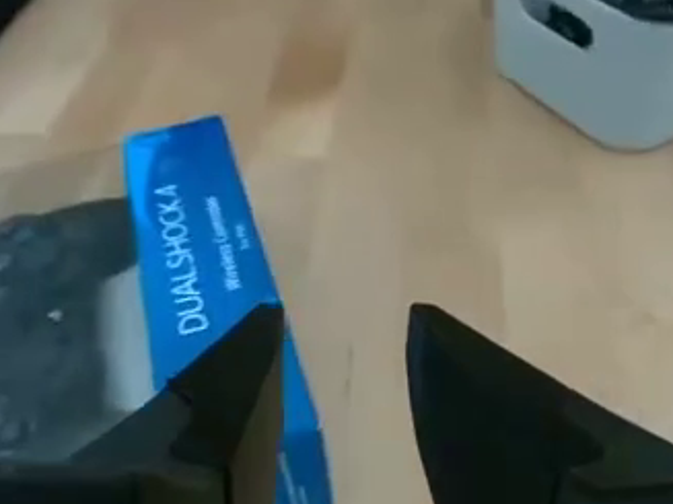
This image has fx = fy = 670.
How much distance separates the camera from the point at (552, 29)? 37 cm.
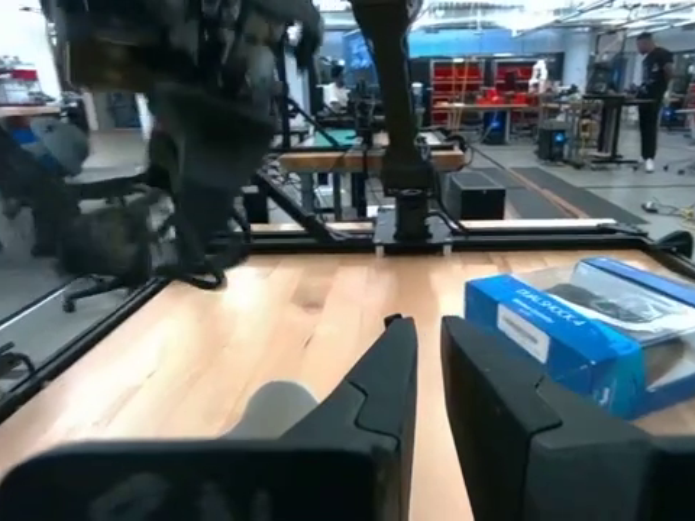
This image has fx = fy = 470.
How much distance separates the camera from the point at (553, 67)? 531 cm.
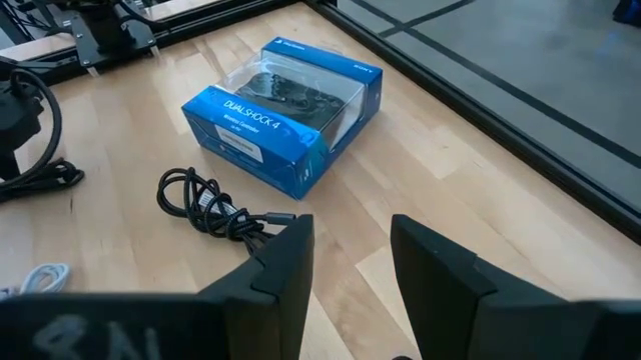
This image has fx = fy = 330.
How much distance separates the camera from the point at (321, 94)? 40 cm.
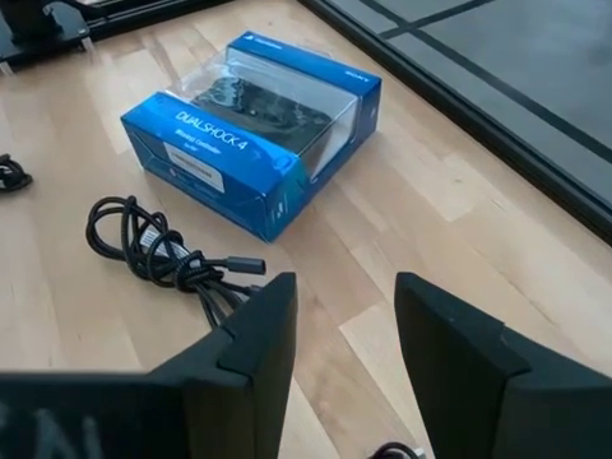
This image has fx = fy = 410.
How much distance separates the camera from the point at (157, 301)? 34 cm.
